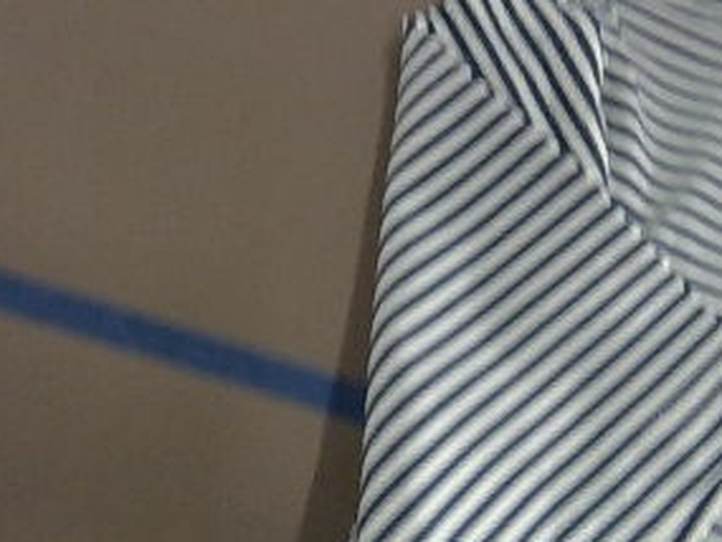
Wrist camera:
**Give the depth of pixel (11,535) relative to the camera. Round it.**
27cm

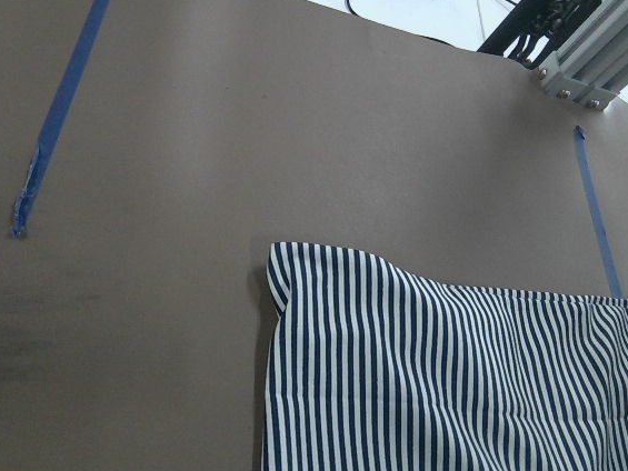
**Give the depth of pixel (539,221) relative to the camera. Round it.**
39cm

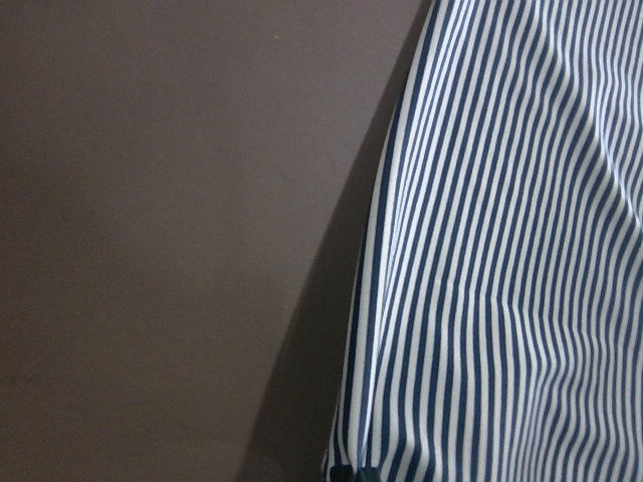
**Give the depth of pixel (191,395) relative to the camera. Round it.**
16cm

